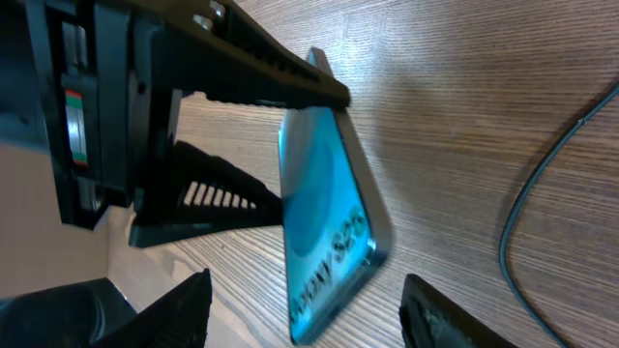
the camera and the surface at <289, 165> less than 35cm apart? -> yes
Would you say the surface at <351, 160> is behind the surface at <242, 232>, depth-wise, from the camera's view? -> no
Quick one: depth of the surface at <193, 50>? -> 9.3cm
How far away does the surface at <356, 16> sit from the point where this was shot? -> 25.8cm
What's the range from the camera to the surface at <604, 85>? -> 16.1cm
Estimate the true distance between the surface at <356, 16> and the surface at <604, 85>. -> 17.1cm
